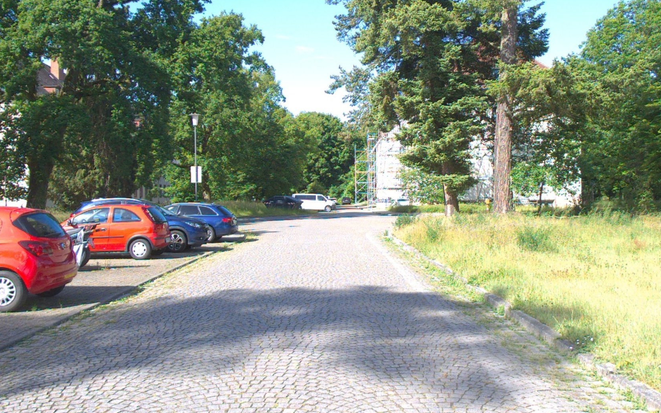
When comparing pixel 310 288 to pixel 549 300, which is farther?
pixel 310 288

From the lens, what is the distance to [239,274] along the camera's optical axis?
42.4ft

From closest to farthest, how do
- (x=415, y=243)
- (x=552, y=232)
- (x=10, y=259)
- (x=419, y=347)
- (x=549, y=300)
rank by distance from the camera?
(x=419, y=347) < (x=549, y=300) < (x=10, y=259) < (x=552, y=232) < (x=415, y=243)

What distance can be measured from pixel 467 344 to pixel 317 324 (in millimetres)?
1911

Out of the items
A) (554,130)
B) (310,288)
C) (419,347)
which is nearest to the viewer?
(419,347)

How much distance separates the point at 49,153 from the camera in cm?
3646

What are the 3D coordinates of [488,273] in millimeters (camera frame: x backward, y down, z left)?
(-11164, 1115, -2742)

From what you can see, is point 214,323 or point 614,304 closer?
point 614,304

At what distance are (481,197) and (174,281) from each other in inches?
2250

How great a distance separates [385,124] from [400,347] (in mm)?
27069

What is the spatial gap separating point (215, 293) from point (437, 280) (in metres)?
4.65

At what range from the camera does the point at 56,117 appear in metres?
37.1

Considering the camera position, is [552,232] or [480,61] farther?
[480,61]

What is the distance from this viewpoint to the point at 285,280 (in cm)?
1188

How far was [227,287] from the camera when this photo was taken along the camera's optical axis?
1124 cm

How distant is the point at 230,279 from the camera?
1233 centimetres

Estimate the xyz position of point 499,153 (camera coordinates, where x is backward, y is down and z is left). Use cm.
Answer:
(-3126, -246, -827)

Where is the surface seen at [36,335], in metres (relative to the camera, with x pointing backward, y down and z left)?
(-8.02, 1.51, 3.61)

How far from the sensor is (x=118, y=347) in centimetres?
687

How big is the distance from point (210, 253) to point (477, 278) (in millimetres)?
10204

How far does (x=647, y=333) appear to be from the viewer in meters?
6.12

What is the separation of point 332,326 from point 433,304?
7.09ft

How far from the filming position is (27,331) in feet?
26.7
